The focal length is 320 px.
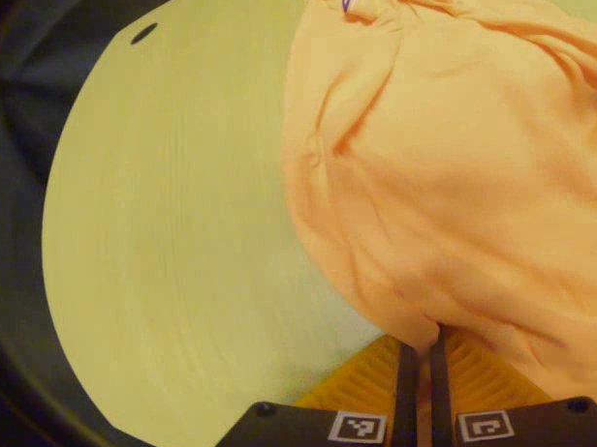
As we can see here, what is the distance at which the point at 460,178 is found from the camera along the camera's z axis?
14.2cm

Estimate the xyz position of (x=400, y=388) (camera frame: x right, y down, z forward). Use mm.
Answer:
(30, 70, 95)

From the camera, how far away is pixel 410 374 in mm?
103

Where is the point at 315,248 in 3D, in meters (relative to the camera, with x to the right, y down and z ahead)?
(0.009, 0.015, 0.166)

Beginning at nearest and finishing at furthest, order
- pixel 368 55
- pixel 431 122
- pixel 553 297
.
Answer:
pixel 553 297
pixel 431 122
pixel 368 55

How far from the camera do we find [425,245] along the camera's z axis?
144 millimetres

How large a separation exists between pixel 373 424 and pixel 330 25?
0.302m

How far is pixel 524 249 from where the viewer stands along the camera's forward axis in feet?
0.400

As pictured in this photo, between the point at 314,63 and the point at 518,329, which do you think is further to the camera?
the point at 314,63

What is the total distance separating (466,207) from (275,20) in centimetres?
29.0

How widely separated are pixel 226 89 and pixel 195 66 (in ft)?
0.295

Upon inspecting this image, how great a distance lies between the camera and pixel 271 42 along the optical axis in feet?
0.809

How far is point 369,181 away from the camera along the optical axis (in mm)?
164

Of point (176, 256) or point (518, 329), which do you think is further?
point (176, 256)

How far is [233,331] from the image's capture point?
17.3cm

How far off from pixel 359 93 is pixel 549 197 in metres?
0.137

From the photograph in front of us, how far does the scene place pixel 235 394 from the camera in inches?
6.47

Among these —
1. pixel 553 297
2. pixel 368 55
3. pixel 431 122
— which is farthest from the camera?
pixel 368 55

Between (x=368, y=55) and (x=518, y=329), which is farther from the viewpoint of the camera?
(x=368, y=55)

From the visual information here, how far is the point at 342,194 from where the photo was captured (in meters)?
0.167

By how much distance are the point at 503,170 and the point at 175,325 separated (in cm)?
23.1

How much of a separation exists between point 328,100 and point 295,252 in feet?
0.362

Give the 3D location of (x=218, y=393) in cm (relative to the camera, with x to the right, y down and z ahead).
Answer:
(-6.4, 12.1, 16.9)
